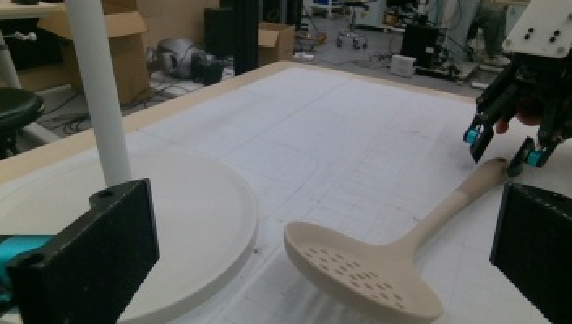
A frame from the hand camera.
> Tell me how far into the scene pixel x=145, y=132 sits, measured from the camera. Tell me briefly.
The estimated depth of pixel x=145, y=132 from the camera is 43.5 centimeters.
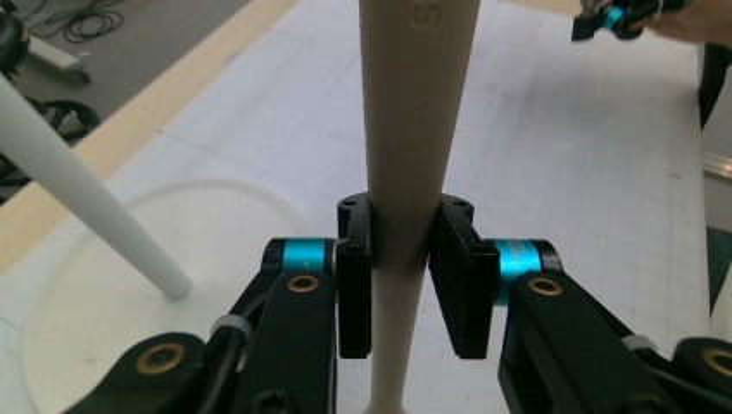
> Tell me how far into the scene pixel x=294, y=254 sits, measured from the camera. Tell me briefly.
The estimated depth of pixel x=294, y=254 from the camera is 8.4 centimeters.
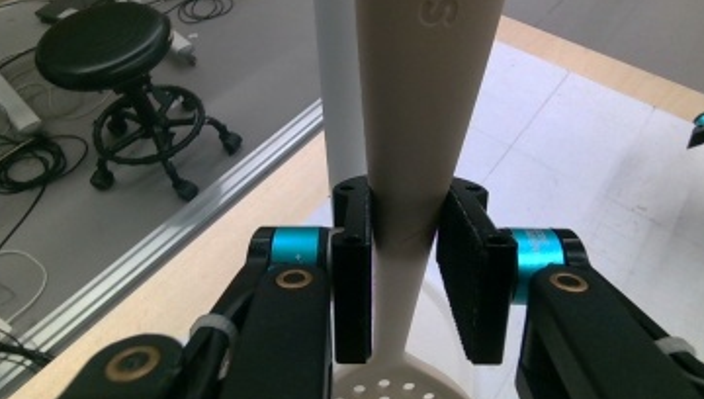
> Tell me how far into the scene pixel x=493, y=398 sits, measured from the camera. Tell me briefly.
The estimated depth of pixel x=493, y=398 from the camera is 36.7 centimeters.
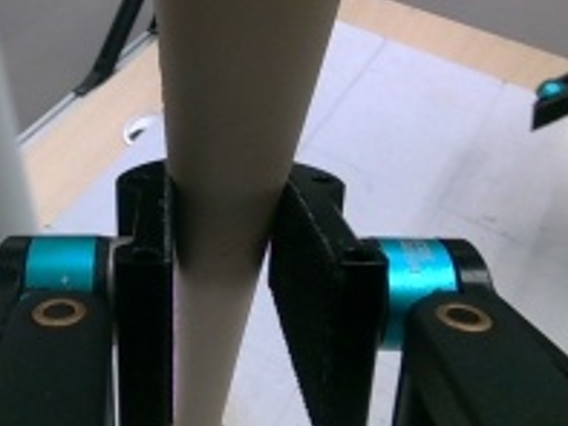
> Tell me how far into the scene pixel x=560, y=47 sits, measured from the camera. Tell me briefly.
The estimated depth of pixel x=560, y=47 from the camera is 179.9 centimeters.
